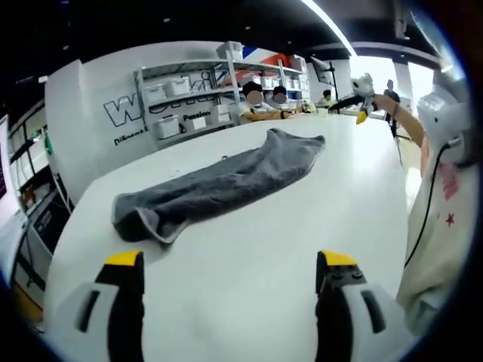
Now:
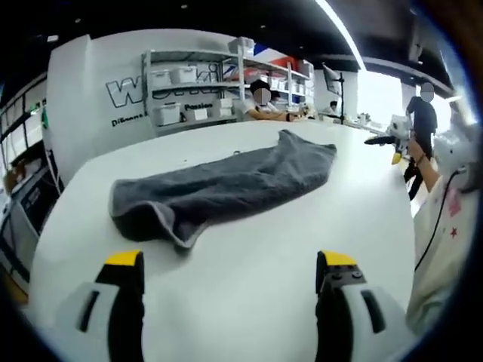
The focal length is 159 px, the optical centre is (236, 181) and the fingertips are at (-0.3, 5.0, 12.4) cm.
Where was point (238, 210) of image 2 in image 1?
[213, 209]
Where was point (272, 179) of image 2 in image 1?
[246, 178]
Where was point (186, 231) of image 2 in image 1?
[167, 230]
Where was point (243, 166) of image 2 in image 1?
[224, 169]
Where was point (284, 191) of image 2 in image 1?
[256, 188]
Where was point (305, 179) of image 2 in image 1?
[281, 175]
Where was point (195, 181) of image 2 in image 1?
[179, 188]
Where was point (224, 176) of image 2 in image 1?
[203, 180]
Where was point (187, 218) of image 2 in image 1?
[169, 219]
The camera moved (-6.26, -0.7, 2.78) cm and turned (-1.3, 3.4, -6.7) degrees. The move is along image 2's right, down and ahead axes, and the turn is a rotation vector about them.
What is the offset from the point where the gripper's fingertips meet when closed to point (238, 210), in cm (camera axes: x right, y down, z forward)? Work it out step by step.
Match in image 1: (213, 209)
Lens distortion: small
Corrected for the turn = (213, 209) rotated by (1.3, -3.4, 6.7) degrees = (200, 202)
Shift in x = 200 - 238 = -38 px
Pixels from centre = 200 - 236 = -36 px
Depth = (focal length * move right - pixels from centre * move ahead) / shift = (159 * (-6.26) - (-36) * 2.78) / (-38) = (-995.34 - (-100.08)) / (-38) = -895.26 / (-38) = 23.6 cm
Right of the camera = (x - centre x) * depth / focal length = (238 - 236) * 23.6 / 159 = 0.3 cm
Down from the camera = (y - centre y) * depth / focal length = (210 - 181) * 23.6 / 159 = 4.3 cm
From the fingertips = (right, down, depth) - fingertips = (0.3, 4.3, 23.6) - (-0.3, 5.0, 12.4) = (0.6, -0.7, 11.2) cm
Between the fingers? no
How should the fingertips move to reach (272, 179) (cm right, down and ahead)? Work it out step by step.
Match in image 1: (246, 178)
Lens distortion: small
Corrected for the turn = (246, 178) rotated by (1.3, -3.4, 6.7) degrees = (237, 175)
Shift in x = 237 - 272 = -35 px
Pixels from centre = 237 - 236 = 1 px
Depth = (focal length * move right - pixels from centre * move ahead) / shift = (159 * (-6.26) - 1 * 2.78) / (-35) = (-995.34 - 2.78) / (-35) = -998.12 / (-35) = 28.5 cm
Right of the camera = (x - centre x) * depth / focal length = (272 - 236) * 28.5 / 159 = 6.5 cm
Down from the camera = (y - centre y) * depth / focal length = (179 - 181) * 28.5 / 159 = -0.4 cm
From the fingertips = (right, down, depth) - fingertips = (6.5, -0.4, 28.5) - (-0.3, 5.0, 12.4) = (6.8, -5.4, 16.1) cm
Between the fingers? no
